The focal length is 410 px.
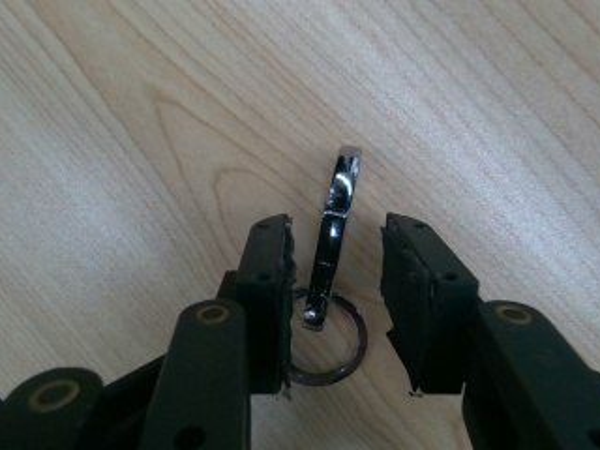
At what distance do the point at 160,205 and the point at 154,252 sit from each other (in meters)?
0.014

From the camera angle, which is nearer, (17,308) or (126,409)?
(126,409)

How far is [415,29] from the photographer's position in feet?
0.367

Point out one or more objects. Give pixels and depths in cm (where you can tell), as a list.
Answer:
- shiny metal key clasp (334, 220): 9.6 cm
- dark split ring (330, 355)

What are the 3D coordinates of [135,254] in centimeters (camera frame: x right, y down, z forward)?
(-4.9, 0.9, 12.1)

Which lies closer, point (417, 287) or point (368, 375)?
point (417, 287)

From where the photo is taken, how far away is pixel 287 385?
0.386 feet

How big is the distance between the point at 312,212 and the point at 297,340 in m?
0.037

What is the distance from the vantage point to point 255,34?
0.115 meters

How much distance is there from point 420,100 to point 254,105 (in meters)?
0.047

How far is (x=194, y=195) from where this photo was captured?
0.390 feet

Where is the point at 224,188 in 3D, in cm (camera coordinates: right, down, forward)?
(-2.2, -1.1, 11.8)

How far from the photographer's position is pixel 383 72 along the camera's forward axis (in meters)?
0.113

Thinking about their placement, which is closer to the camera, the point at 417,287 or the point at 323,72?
the point at 417,287

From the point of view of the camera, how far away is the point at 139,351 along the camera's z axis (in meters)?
0.122

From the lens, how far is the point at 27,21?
0.120m

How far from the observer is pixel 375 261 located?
11.6 cm
